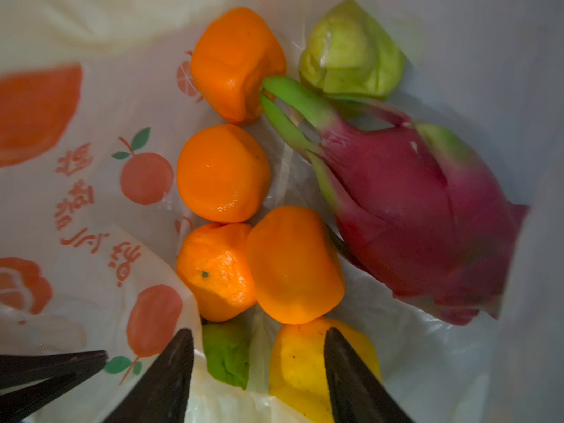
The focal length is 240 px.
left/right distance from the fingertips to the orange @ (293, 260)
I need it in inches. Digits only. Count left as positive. -0.8
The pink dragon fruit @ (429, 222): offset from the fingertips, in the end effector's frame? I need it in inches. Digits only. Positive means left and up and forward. (-3.2, 1.2, 1.4)
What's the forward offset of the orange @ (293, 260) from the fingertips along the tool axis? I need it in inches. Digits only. 2.3
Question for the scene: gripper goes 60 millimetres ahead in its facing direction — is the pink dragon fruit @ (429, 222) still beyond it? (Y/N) N
